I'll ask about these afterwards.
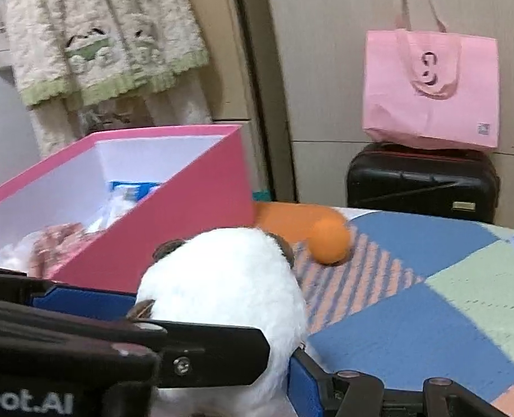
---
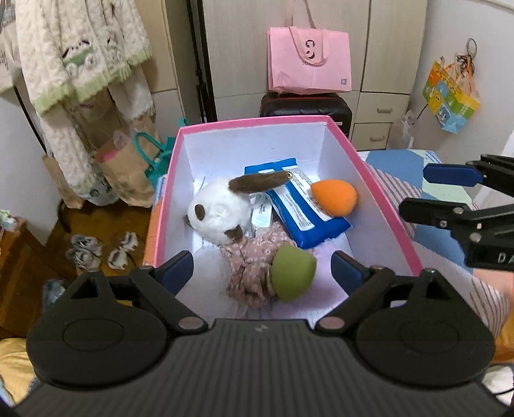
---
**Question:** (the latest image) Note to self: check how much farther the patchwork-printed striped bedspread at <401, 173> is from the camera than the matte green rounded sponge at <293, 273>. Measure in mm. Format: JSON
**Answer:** {"answer_mm": 187}

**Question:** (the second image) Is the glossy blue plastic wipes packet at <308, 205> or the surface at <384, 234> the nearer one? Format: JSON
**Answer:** {"answer": "surface at <384, 234>"}

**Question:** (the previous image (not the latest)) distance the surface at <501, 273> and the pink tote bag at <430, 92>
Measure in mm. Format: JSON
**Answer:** {"answer_mm": 634}

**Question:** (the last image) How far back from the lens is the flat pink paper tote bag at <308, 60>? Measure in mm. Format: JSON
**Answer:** {"answer_mm": 775}

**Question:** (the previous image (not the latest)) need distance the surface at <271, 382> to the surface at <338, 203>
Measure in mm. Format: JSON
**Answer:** {"answer_mm": 1101}

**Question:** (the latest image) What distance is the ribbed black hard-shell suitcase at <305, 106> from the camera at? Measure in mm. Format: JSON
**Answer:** {"answer_mm": 843}

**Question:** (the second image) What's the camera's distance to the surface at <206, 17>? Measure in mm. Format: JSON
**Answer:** {"answer_mm": 700}

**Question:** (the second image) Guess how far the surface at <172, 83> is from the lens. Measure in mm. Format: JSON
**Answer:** {"answer_mm": 983}

